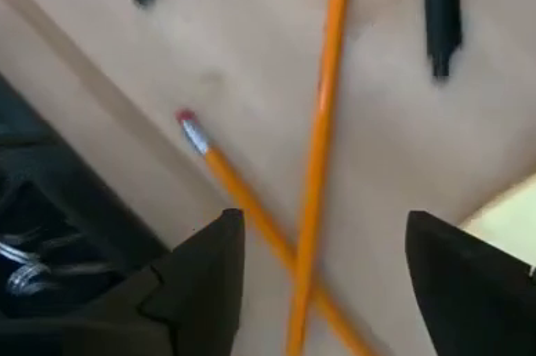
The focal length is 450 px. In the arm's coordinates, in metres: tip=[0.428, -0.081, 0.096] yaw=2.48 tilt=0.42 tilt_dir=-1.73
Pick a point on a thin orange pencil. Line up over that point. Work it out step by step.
Thin orange pencil: at (315, 181)
Spot straight below the gripper: (355, 196)
Gap right in the image ≈ -0.017 m
Gap up in the image ≈ 0.007 m
Image right, in the arm's axes = (cos(yaw), sin(yaw)) = (cos(2.48), sin(2.48)) = (-0.789, 0.614)
Image up, in the arm's axes = (-sin(yaw), cos(yaw)) = (-0.614, -0.789)
Move = gap right · image right + gap up · image up = -0.017 · (-0.789, 0.614) + 0.007 · (-0.614, -0.789) = (0.009, -0.016) m
New position = tip + move = (0.428, -0.081) + (0.009, -0.016) = (0.437, -0.097) m
Length of the move = √(0.009² + (-0.016)²) = 0.018 m
Lined up already (within 0.02 m)? 0.018 < 0.02, so yes
